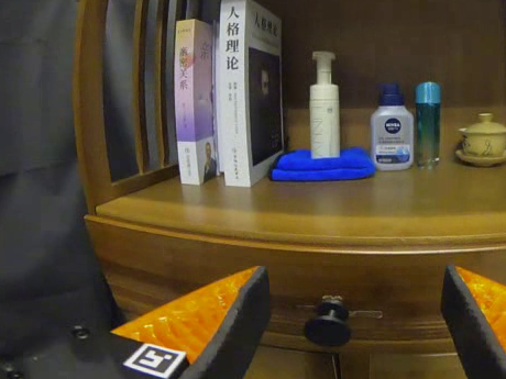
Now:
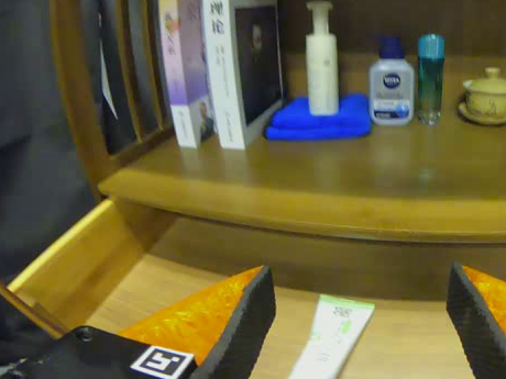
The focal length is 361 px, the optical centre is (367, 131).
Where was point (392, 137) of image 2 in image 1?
[393, 179]
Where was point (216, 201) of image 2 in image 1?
[225, 224]
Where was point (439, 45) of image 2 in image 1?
[435, 91]
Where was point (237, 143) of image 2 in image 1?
[242, 180]
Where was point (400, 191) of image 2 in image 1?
[417, 212]
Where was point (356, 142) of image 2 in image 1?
[360, 182]
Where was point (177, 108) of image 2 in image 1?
[184, 144]
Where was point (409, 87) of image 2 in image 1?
[409, 131]
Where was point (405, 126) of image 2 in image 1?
[406, 170]
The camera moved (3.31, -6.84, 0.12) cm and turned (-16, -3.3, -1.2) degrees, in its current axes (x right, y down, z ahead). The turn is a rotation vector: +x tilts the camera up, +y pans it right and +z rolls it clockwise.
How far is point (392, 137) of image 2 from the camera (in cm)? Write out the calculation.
In image 1: (393, 179)
Lens distortion: too large to triangulate
Depth by eye ≈ 45.0 cm
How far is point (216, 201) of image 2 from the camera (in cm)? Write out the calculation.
In image 1: (225, 224)
Lens distortion: too large to triangulate
Depth by eye ≈ 31.0 cm
